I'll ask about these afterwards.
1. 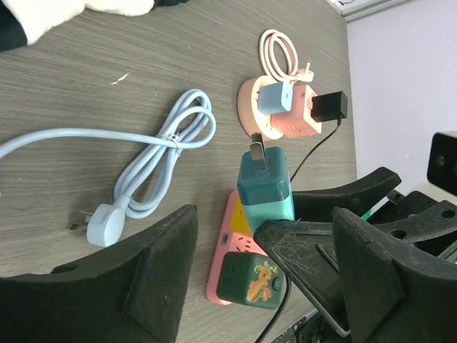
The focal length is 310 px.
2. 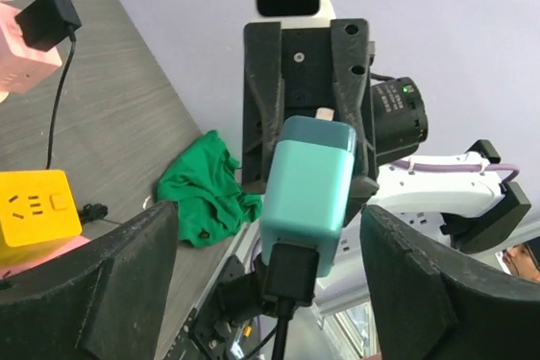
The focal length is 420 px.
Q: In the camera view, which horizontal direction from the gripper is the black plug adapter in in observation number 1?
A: Right
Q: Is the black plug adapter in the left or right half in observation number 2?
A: Left
